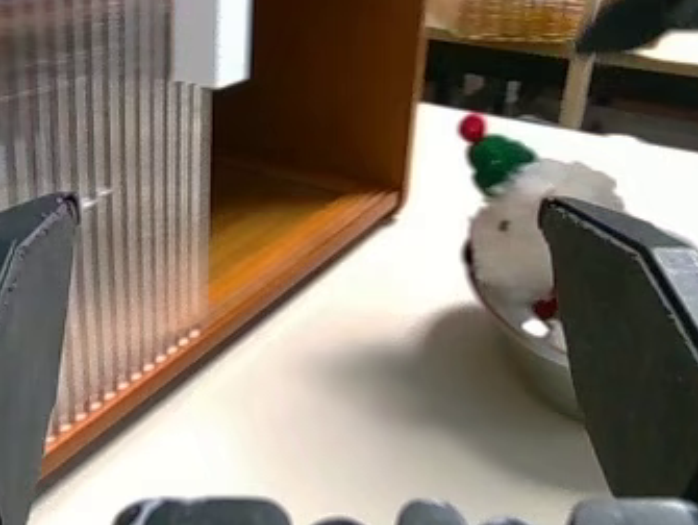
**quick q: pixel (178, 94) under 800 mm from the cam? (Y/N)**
Y

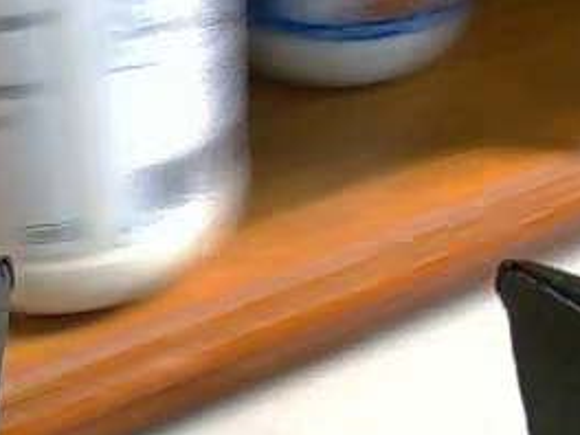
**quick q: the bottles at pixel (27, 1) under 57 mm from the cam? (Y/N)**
N

